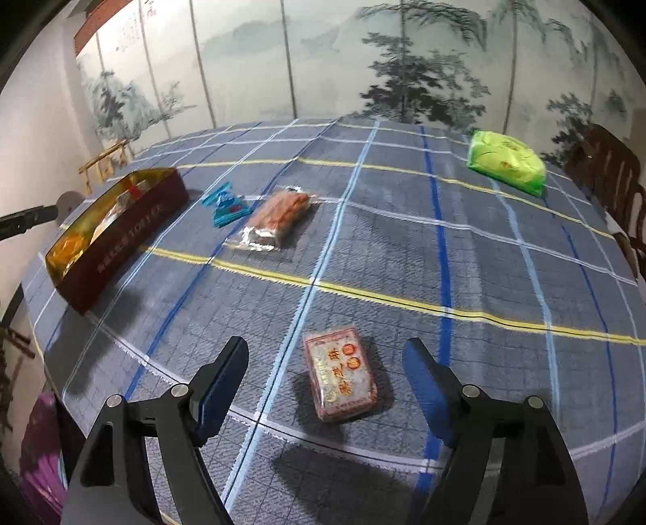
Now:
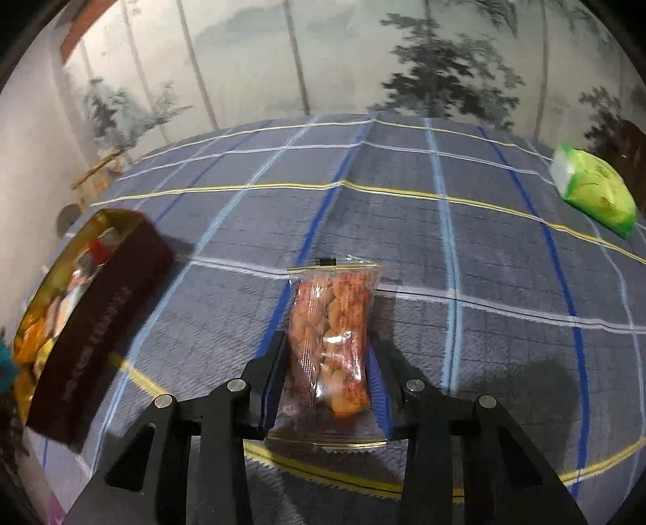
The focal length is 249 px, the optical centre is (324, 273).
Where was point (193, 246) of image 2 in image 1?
[202, 191]
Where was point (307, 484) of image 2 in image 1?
[245, 277]
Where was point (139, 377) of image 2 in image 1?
[160, 251]
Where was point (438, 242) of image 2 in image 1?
[344, 184]
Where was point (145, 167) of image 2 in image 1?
[157, 152]
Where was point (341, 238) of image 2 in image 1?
[287, 182]
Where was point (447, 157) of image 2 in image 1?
[376, 145]
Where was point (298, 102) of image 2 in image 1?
[287, 108]
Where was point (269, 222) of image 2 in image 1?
[250, 178]
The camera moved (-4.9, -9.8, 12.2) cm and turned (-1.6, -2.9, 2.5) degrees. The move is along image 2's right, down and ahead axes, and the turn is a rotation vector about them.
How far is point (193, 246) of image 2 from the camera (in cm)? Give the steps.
In image 1: (202, 191)
Lens distortion: too large to triangulate
Estimated depth ≈ 20.6 cm
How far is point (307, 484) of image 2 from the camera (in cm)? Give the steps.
In image 1: (245, 277)
Lens distortion: too large to triangulate
Estimated depth ≈ 8.4 cm
